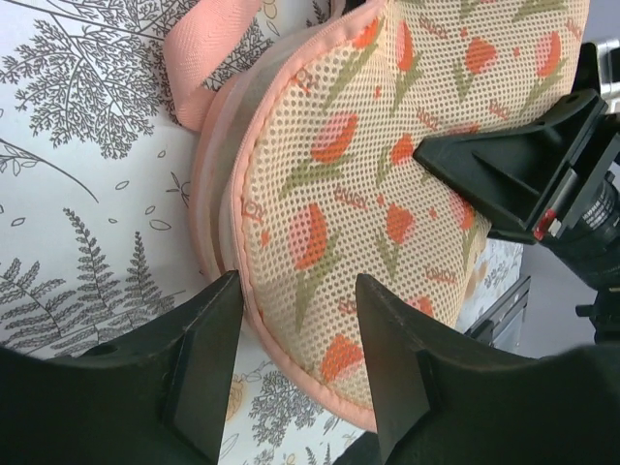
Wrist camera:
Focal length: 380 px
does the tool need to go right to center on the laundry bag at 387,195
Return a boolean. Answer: true
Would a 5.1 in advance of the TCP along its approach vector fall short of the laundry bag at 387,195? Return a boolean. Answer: false
